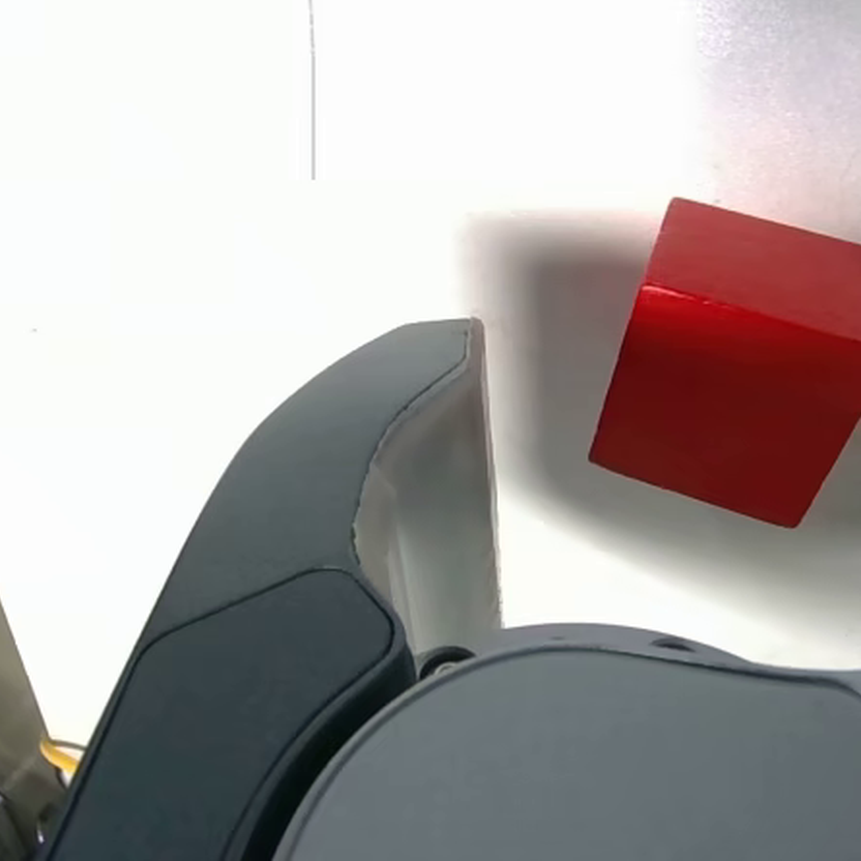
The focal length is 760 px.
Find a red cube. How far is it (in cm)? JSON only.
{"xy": [743, 364], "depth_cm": 12.2}
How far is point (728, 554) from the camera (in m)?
0.20
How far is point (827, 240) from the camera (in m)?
0.14
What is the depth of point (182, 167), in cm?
18.7
